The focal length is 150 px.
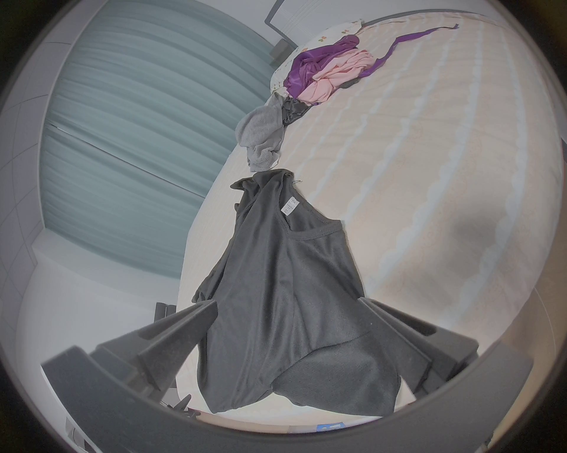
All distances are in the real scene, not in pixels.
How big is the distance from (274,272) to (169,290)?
8.869 feet

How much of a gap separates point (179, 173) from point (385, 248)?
1781mm

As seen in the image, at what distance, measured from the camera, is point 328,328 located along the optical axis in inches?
5.48

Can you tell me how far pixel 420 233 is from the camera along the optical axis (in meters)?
0.114

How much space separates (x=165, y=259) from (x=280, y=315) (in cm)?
245.2

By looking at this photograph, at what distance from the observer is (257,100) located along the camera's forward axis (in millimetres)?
1190

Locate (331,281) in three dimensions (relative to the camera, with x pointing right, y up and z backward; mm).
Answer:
(54, -61, -163)

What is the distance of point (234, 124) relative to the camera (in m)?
1.268

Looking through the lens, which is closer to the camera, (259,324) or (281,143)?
(259,324)

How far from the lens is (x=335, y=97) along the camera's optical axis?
0.298 metres

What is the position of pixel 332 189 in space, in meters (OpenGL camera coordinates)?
(0.073, 0.055, -0.218)

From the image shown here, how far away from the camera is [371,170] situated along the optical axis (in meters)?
0.176

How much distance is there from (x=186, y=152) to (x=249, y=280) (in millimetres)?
1553

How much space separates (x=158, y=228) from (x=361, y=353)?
221.0 centimetres

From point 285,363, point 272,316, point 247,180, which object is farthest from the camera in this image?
point 247,180

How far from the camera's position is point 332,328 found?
0.446 ft

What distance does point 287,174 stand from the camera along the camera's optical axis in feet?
1.003

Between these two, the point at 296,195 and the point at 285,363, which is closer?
the point at 285,363

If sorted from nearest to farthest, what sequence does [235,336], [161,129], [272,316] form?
[272,316] < [235,336] < [161,129]

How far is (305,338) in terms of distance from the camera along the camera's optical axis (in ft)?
0.514

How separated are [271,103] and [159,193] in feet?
5.308

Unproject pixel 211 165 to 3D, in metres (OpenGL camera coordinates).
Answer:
(-0.742, 0.629, -1.431)

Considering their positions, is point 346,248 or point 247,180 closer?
point 346,248
